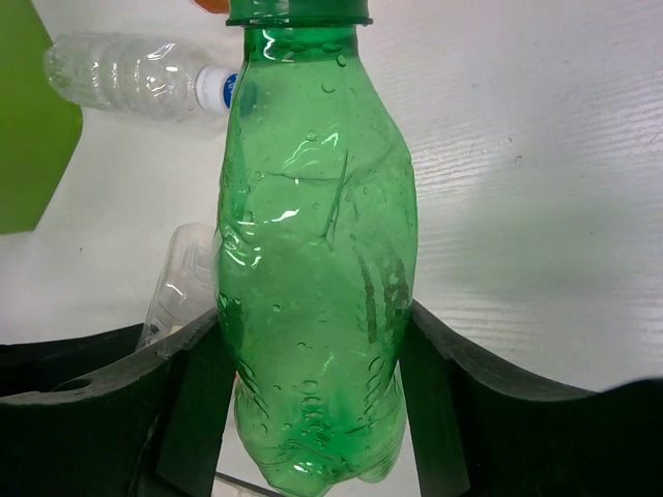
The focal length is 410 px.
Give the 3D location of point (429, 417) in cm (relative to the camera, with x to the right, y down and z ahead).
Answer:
(2.1, 3.7, 9.1)

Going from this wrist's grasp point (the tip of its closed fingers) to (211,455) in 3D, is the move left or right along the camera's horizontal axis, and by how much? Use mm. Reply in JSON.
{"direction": "left", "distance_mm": 27}

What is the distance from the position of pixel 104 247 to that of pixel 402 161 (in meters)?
0.436

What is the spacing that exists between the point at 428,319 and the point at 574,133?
137mm

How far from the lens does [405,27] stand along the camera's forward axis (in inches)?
9.01

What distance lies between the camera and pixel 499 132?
20.9 centimetres

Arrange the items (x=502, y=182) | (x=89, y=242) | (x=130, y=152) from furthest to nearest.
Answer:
(x=89, y=242), (x=130, y=152), (x=502, y=182)

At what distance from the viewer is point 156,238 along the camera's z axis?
388 millimetres

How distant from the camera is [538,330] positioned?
0.211 metres

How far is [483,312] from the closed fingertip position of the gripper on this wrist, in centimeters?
11.8

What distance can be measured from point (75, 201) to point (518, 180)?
471 mm

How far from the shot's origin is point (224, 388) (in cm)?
11.8

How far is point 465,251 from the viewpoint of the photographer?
22.7cm

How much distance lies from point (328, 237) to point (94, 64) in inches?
12.25

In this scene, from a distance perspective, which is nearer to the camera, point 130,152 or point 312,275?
point 312,275

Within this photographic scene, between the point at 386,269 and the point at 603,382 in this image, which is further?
the point at 603,382

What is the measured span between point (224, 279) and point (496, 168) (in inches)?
6.43

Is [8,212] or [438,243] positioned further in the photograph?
[8,212]

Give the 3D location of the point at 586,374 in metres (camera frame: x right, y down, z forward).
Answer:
(0.126, 0.061, 0.201)

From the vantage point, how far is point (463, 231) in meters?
0.226

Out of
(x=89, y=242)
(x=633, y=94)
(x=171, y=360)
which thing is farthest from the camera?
(x=89, y=242)

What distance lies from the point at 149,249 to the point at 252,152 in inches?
13.54

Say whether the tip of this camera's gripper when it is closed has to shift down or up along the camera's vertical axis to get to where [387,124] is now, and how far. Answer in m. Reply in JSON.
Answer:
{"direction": "up", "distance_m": 0.050}

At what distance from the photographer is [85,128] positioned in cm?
43.4

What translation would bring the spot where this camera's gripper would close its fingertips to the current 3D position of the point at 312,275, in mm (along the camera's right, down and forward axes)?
(0, -13, -51)

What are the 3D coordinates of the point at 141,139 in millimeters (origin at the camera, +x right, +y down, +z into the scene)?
(-180, -105, 381)

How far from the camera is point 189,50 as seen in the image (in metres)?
0.276
